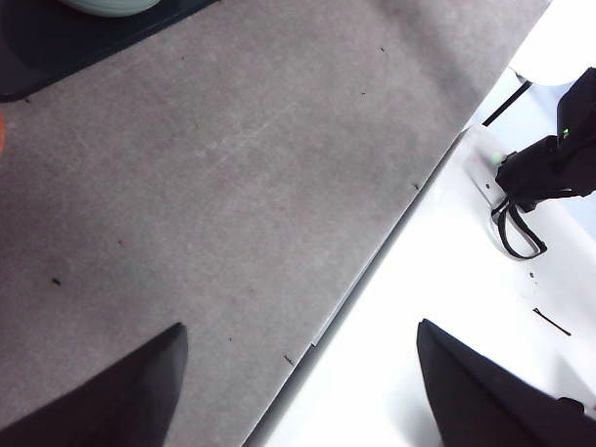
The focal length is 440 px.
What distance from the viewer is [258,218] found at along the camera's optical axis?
1.133 ft

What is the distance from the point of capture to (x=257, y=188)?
1.160 ft

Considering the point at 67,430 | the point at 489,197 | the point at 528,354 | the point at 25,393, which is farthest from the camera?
the point at 489,197

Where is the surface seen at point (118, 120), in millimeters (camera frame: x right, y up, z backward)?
(-127, 73, -318)

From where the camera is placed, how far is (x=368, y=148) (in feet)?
1.402

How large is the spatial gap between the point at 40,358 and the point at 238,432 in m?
0.126

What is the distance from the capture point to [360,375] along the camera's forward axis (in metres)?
0.341

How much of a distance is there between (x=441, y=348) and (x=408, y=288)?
0.300 m

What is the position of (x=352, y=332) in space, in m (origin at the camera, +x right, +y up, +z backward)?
(0.043, -0.086, -0.351)

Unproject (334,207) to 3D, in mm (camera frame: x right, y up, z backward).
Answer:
(31, 14, -383)

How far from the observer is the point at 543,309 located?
46.9cm

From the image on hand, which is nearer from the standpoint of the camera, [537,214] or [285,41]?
[285,41]

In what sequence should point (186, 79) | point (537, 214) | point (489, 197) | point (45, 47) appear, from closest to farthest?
point (45, 47) < point (186, 79) < point (489, 197) < point (537, 214)

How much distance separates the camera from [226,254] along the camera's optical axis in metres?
0.323

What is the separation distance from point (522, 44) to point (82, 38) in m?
0.591

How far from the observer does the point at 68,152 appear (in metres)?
0.295

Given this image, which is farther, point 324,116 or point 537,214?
point 537,214

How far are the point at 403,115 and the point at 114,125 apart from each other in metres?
0.287

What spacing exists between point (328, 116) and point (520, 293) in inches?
10.59

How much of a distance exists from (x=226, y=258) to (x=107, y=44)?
0.179 metres

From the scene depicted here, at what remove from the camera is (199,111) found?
35.2 centimetres

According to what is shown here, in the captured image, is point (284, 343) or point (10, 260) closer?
point (10, 260)

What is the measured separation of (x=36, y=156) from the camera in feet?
0.933
